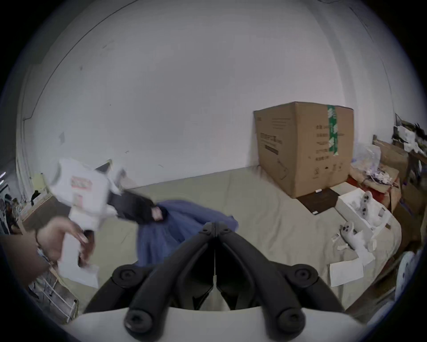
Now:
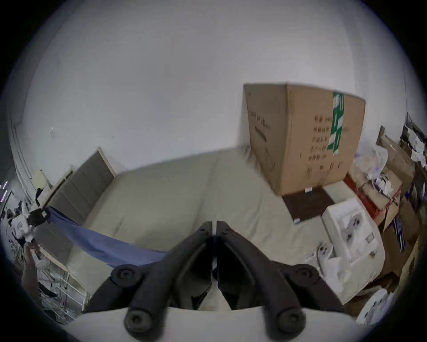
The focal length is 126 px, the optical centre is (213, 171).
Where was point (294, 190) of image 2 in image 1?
[306, 193]
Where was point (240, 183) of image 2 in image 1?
[258, 192]
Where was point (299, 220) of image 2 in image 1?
[317, 212]
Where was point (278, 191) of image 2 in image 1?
[292, 194]
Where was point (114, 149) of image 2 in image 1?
[126, 163]
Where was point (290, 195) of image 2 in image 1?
[303, 196]
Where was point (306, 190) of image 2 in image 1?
[317, 191]
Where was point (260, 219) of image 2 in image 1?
[283, 216]
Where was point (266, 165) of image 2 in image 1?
[278, 176]
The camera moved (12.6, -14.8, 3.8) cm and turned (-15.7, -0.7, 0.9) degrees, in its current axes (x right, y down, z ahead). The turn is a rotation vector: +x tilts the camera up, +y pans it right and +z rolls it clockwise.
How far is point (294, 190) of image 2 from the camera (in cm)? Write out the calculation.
Match in image 1: (306, 193)
Lens distortion: too large to triangulate
Estimated depth ≈ 55.0 cm
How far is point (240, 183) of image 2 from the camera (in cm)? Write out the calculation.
Match in image 1: (258, 192)
Lens distortion: small
Corrected for the turn = (258, 192) rotated by (15.7, 0.7, -0.9) degrees = (259, 157)
Parallax in y = 157 - 183 = -26 px
Pixels from centre = 157 - 171 = -14 px
Depth = (focal length * move down - pixels from centre * move ahead) / parallax = (126 * (-14.8) - (-14) * 3.8) / (-26) = (-1864.8 - (-53.2)) / (-26) = -1811.6 / (-26) = 69.7 cm
